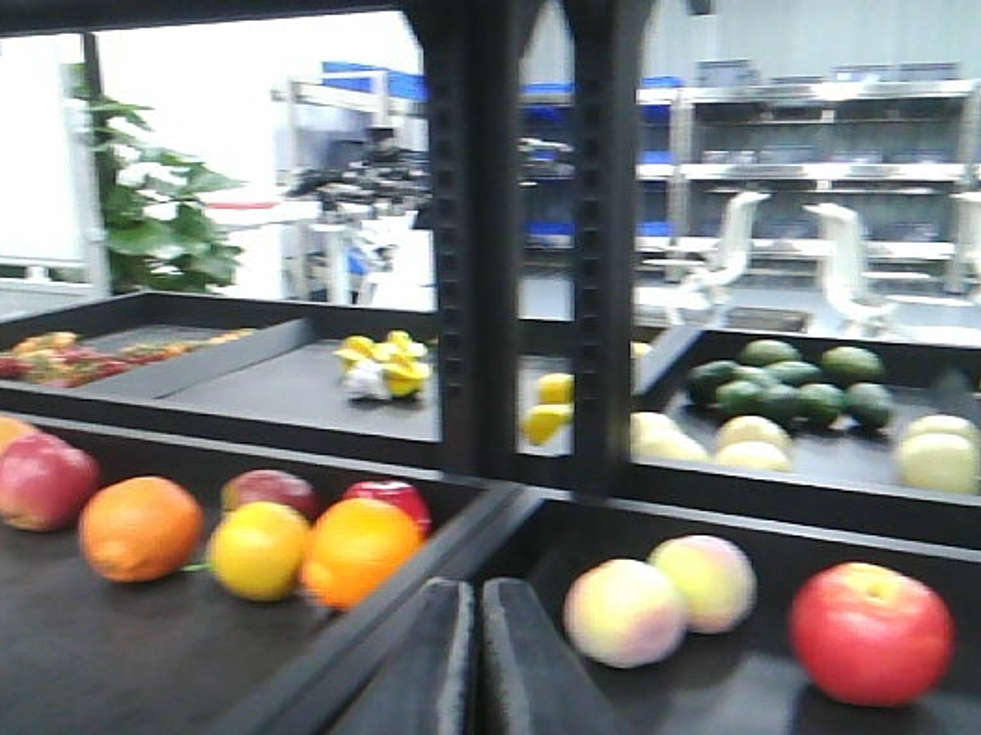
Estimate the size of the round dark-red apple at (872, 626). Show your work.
Actual size ≈ 9.1 cm
Endpoints: (863, 703), (880, 568)
Apparent size = √((880 − 863)² + (703 − 568)²) = 136 px
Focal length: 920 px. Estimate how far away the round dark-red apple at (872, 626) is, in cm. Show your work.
Depth = focal length × actual size / apparent size = 920 × 9.1 / 136 = 61.6 cm
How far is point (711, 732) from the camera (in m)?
0.61
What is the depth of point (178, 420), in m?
1.11
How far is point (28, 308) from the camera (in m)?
2.03
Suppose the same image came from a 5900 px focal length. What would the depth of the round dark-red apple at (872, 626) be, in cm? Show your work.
Depth = focal length × actual size / apparent size = 5900 × 9.1 / 136 = 394.8 cm
